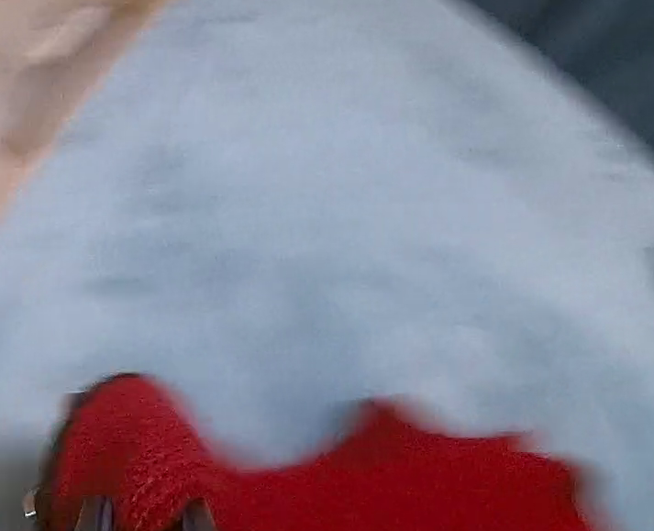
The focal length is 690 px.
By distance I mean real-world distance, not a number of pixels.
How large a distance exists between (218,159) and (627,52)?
1000mm

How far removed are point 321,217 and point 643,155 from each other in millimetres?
993

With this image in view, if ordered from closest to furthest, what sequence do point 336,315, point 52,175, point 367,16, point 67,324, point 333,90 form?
point 67,324 → point 52,175 → point 336,315 → point 333,90 → point 367,16

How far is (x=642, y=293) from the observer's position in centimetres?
96.8

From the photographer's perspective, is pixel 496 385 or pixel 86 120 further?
pixel 496 385

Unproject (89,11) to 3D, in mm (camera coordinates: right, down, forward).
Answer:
(-351, -411, 981)

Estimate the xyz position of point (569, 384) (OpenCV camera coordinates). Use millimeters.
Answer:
(274, 122, 721)

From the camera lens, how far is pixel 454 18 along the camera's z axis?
1.15m

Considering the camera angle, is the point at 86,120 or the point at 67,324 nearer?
the point at 67,324

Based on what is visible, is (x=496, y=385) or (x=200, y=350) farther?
(x=496, y=385)

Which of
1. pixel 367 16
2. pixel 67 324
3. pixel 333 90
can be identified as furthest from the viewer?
pixel 367 16

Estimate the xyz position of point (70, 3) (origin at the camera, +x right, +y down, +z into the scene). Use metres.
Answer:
(-0.349, -0.391, 0.891)

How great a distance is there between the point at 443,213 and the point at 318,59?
0.792 feet

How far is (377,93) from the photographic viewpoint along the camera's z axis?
2.763 feet

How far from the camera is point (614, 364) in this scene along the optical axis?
31.65 inches

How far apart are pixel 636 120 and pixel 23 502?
4.388 ft

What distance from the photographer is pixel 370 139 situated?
766mm

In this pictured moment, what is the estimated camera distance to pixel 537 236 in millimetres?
859

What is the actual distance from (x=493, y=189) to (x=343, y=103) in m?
0.23

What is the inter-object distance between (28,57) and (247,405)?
0.70 metres

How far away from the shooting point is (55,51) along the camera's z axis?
919 mm

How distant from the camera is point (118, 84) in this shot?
60.2cm

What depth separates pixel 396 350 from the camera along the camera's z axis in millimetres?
591
